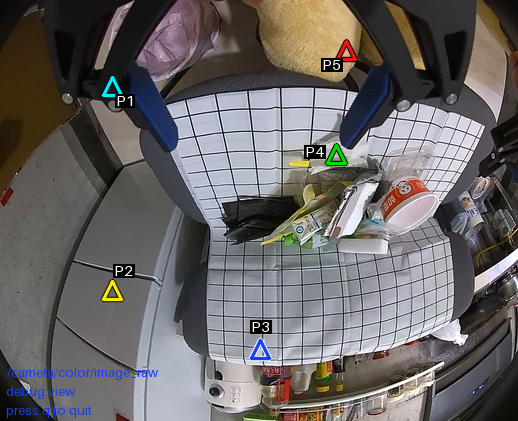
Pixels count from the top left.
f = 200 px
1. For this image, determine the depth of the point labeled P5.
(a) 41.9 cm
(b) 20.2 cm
b
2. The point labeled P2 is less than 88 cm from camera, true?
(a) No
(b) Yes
b
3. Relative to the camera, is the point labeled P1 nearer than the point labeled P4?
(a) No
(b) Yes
b
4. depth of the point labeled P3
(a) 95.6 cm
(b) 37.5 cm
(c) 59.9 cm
b
